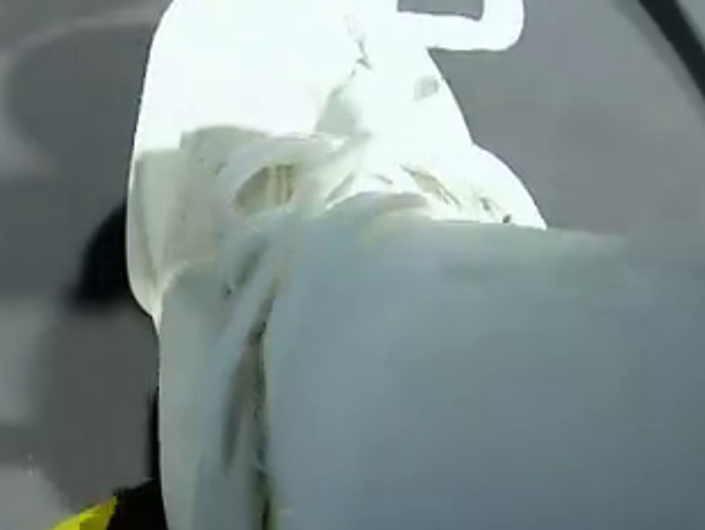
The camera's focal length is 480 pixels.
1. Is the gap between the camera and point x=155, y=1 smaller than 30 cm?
Yes
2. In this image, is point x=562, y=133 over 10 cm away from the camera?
Yes
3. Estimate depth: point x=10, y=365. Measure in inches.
Approx. 5.1 in
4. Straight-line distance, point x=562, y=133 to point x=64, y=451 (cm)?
Approx. 25.0 cm
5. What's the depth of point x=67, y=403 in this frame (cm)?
Approx. 13.3 cm
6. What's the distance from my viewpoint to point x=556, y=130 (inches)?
Approx. 8.3 in
